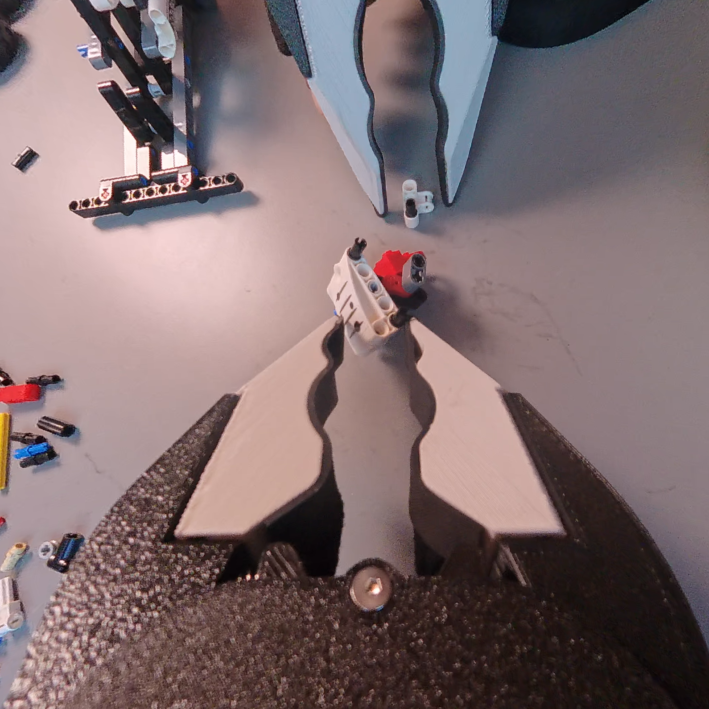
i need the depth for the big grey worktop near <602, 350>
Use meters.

0.15

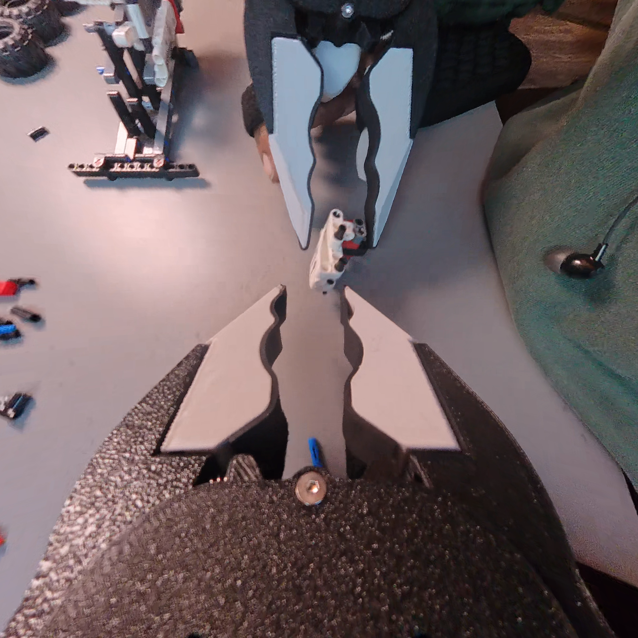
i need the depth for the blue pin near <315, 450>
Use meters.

0.15

